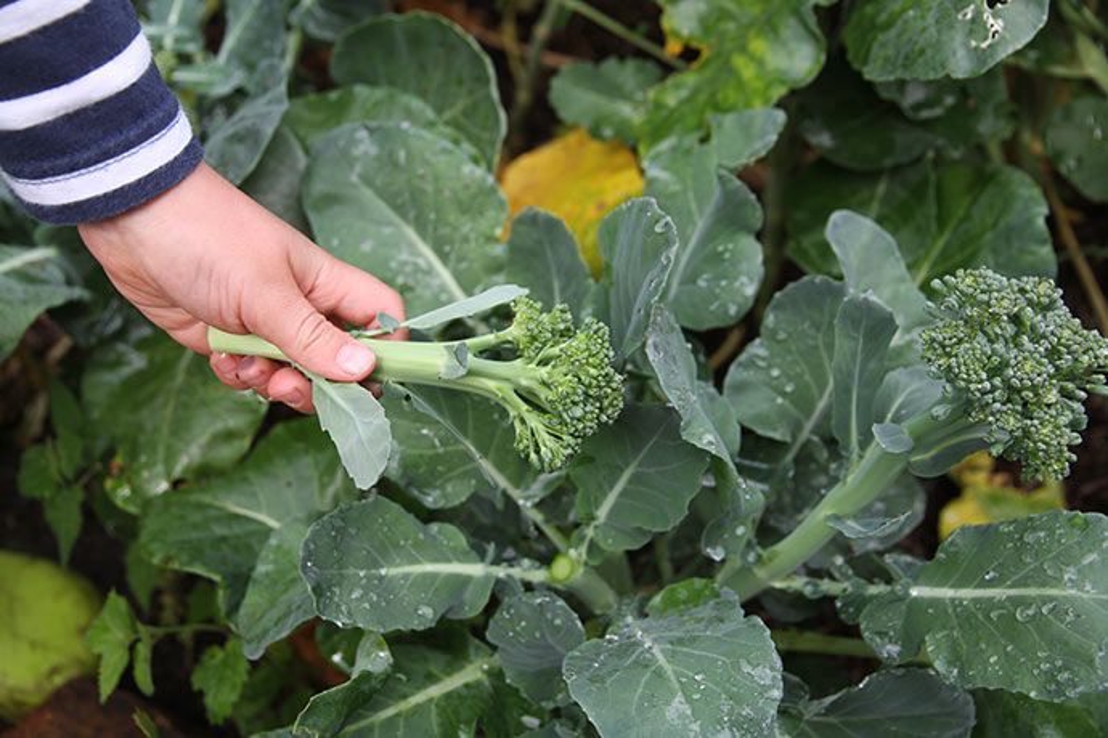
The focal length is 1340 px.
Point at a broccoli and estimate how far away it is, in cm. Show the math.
Location: (517, 374)
Edge pixels: (209, 332), (620, 390)
Size in pixels = sqrt((620 - 209)^2 + (390 - 332)^2) = 415 px
Physical size ≈ 15.3 cm
Depth = focal length * physical size / size in pixels = 1340 * 15.3 / 415 = 49.4 cm
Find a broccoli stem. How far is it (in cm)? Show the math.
Location: (845, 504)
Edge pixels: (733, 587), (961, 414)
Size in pixels = sqrt((961 - 733)^2 + (587 - 414)^2) = 286 px
Physical size ≈ 11.3 cm
Depth = focal length * physical size / size in pixels = 1340 * 11.3 / 286 = 52.9 cm
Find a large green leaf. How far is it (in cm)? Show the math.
Location: (928, 217)
Edge pixels: (790, 207), (1047, 230)
Size in pixels = sqrt((1047 - 790)^2 + (230 - 207)^2) = 258 px
Physical size ≈ 12.8 cm
Depth = focal length * physical size / size in pixels = 1340 * 12.8 / 258 = 66.5 cm
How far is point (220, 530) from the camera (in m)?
0.62
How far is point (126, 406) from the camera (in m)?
0.66
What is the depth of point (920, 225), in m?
0.67
